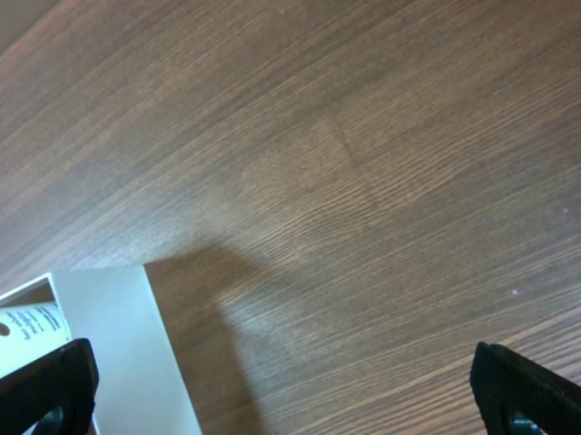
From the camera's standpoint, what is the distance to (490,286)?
0.29m

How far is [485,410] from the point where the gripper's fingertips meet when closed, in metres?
0.05

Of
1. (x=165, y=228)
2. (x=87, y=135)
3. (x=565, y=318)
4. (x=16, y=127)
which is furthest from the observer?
(x=16, y=127)

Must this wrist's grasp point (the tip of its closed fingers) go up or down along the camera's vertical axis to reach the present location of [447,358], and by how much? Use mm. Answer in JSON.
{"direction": "down", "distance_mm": 71}

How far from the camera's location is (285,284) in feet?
1.10

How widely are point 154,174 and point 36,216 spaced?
6.04 inches

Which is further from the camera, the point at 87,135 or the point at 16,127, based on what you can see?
the point at 16,127

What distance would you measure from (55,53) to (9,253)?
0.23 metres

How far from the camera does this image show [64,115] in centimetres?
42.0

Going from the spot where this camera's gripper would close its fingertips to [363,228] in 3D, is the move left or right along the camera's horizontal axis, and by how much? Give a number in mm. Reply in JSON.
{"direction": "right", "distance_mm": 59}

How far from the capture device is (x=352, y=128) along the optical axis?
1.068ft

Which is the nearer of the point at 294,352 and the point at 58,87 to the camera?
the point at 294,352

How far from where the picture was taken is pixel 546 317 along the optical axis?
27.5 centimetres

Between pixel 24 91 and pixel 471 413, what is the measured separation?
541 millimetres

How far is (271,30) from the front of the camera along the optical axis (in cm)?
35.4

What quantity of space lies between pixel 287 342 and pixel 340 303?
0.186ft

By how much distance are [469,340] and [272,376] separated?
159mm

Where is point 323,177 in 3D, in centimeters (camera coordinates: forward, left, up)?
(33.0, -2.8, 3.4)

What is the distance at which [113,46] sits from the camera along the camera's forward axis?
1.333 feet

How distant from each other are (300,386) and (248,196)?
0.17 meters

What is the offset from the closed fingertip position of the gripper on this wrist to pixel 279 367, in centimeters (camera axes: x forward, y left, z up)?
(23.6, 1.0, -9.2)

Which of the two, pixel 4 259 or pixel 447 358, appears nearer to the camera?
pixel 447 358

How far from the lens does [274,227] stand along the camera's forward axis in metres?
0.34

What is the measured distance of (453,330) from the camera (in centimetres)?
29.2

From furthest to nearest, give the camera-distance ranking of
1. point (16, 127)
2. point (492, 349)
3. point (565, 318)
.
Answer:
point (16, 127), point (565, 318), point (492, 349)

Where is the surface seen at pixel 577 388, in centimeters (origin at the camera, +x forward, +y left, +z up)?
(6.8, -5.1, -3.0)

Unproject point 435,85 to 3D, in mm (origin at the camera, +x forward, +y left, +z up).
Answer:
(308, -115, 105)
